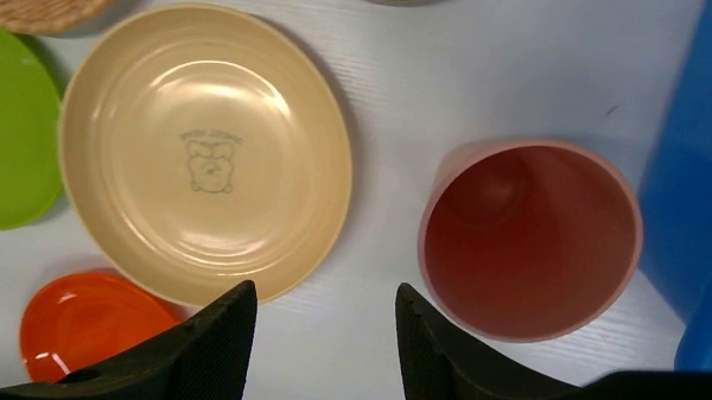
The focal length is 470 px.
- If arms enter from the left and right edges of the photo and the nearer arm always does the grasp, should the right arm take the pink cup?
- Yes
- From the camera's view, which side of the pink cup, left or right, is farther from the gripper?
- Right
